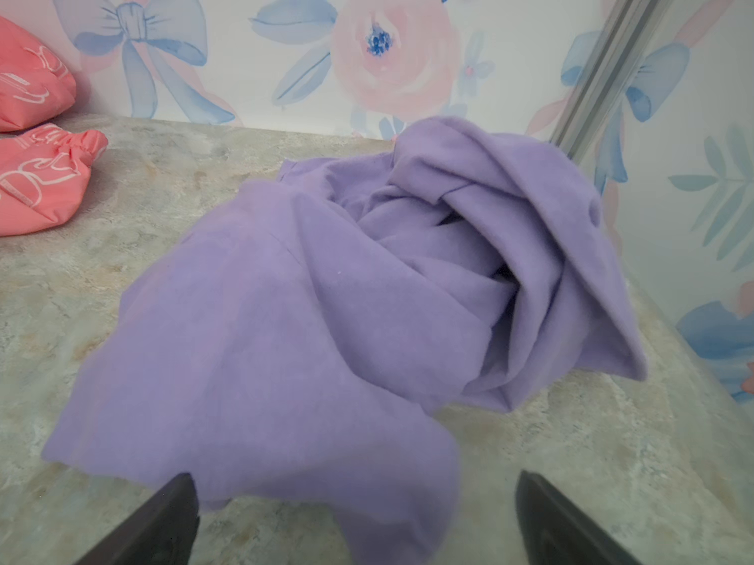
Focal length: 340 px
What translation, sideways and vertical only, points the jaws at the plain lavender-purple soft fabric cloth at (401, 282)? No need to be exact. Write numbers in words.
Right twenty-one millimetres; up twenty-six millimetres.
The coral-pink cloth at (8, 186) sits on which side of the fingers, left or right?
Left.
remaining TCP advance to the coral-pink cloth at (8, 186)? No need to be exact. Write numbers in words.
One hundred eighty-one millimetres.
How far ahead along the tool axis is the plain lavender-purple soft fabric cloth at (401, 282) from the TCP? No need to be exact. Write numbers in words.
Seventy-seven millimetres.
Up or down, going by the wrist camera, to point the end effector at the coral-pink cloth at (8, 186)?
Up.
